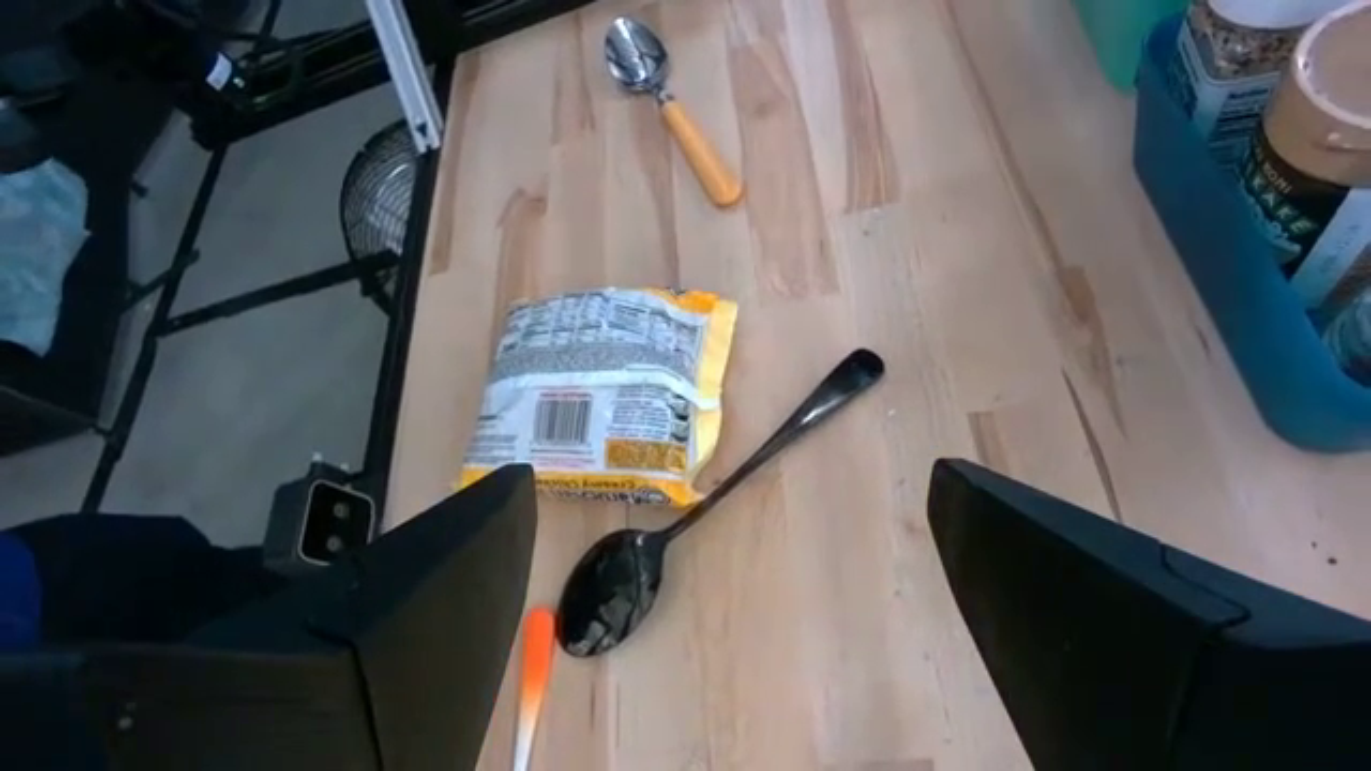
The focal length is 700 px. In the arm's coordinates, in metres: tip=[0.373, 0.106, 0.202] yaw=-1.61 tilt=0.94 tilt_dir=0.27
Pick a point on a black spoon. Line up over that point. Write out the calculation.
Black spoon: pixel (615, 592)
Going straight down, the gripper lands at: (913, 667)
Gap right in the picture ≈ -0.124 m
Gap up in the picture ≈ 0.036 m
Picture right, in the arm's axes = (cos(yaw), sin(yaw)) = (cos(-1.61), sin(-1.61)) = (-0.039, -0.999)
Picture up, in the arm's axes = (-sin(yaw), cos(yaw)) = (0.999, -0.039)
Move = gap right × picture right + gap up × picture up = -0.124 × (-0.039, -0.999) + 0.036 × (0.999, -0.039) = (0.041, 0.122) m
New position = tip + move = (0.373, 0.106) + (0.041, 0.122) = (0.414, 0.228) m
Length of the move = √(0.041² + 0.122²) = 0.129 m
Lined up to begin with (within 0.02 m)? 0.129 ≥ 0.02, so no
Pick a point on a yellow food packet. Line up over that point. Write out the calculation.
Yellow food packet: pixel (600, 397)
Going straight down, the gripper lands at: (913, 667)
Gap right in the picture ≈ -0.120 m
Gap up in the picture ≈ 0.120 m
Picture right, in the arm's axes = (cos(yaw), sin(yaw)) = (cos(-1.61), sin(-1.61)) = (-0.039, -0.999)
Picture up, in the arm's axes = (-sin(yaw), cos(yaw)) = (0.999, -0.039)
Move = gap right × picture right + gap up × picture up = -0.120 × (-0.039, -0.999) + 0.120 × (0.999, -0.039) = (0.125, 0.115) m
New position = tip + move = (0.373, 0.106) + (0.125, 0.115) = (0.498, 0.221) m
Length of the move = √(0.125² + 0.115²) = 0.170 m
Lined up to begin with (within 0.02 m)? 0.170 ≥ 0.02, so no
